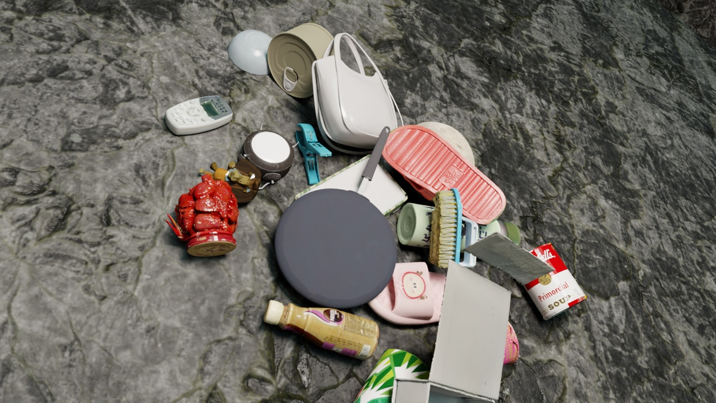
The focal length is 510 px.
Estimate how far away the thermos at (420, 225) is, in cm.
94.9
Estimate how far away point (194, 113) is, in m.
0.877
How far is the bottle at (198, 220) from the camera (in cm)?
76.1
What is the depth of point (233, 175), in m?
0.797
